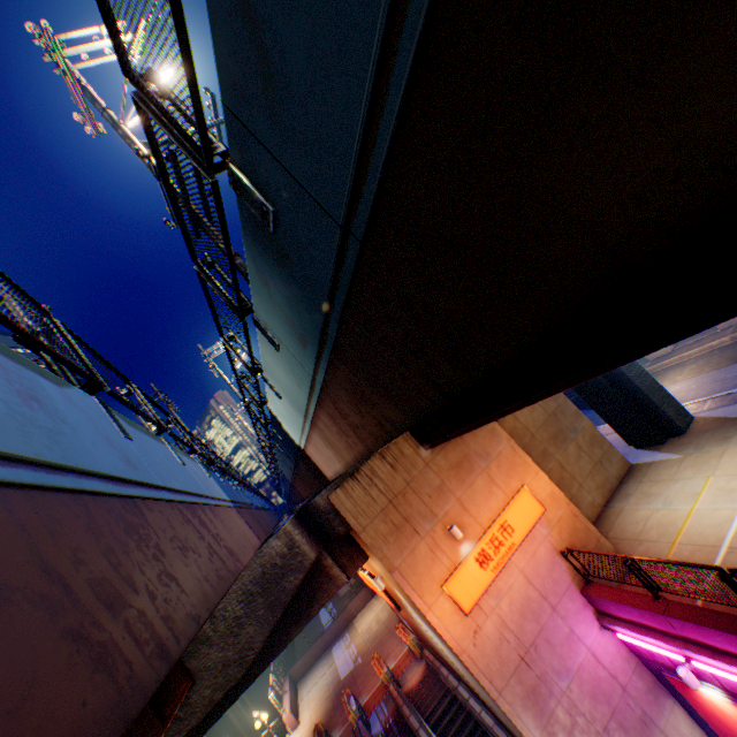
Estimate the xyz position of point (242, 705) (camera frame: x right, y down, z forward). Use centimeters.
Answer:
(-1295, 3459, 3784)

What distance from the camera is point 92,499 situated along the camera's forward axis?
2.34 metres

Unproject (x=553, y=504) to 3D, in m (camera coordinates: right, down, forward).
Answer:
(6.61, 4.88, 13.17)

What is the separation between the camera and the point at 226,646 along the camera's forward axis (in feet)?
33.2

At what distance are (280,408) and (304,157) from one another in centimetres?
686

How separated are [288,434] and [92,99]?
8.34m

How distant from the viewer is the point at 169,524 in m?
3.40

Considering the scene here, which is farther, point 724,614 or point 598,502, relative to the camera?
point 598,502

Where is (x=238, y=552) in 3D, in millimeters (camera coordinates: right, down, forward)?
(-1912, 2710, 5438)

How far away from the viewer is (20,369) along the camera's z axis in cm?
270

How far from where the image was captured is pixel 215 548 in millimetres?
4320

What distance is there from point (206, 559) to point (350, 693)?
63.0ft

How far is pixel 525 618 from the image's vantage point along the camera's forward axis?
458 inches

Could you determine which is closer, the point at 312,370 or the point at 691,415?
the point at 312,370

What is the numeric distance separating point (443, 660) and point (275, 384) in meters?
15.9

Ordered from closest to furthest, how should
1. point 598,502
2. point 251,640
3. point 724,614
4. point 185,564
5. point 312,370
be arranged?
point 185,564, point 312,370, point 724,614, point 251,640, point 598,502

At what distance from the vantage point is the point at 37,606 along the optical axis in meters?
1.32

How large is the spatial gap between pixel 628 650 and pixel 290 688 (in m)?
21.0

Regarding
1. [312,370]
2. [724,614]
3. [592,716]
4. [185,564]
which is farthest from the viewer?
[592,716]

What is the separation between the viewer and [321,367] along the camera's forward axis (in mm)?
4438

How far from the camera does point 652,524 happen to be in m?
13.7

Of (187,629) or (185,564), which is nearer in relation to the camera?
(187,629)

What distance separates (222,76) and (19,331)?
2449mm
